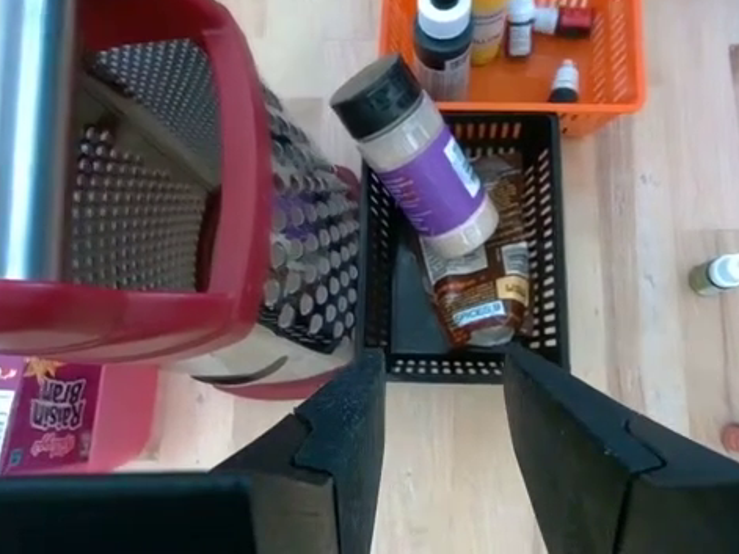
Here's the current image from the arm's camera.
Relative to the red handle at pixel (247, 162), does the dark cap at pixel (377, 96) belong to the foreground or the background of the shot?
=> the background
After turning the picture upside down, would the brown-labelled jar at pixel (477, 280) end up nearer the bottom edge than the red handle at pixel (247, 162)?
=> no
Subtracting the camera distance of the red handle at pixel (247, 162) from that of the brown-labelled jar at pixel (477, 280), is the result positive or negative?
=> positive
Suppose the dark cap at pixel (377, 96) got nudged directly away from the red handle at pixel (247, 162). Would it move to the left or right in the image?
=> right
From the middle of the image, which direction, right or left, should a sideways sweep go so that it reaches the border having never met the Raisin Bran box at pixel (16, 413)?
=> right
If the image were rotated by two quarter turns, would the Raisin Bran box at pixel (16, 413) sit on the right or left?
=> right
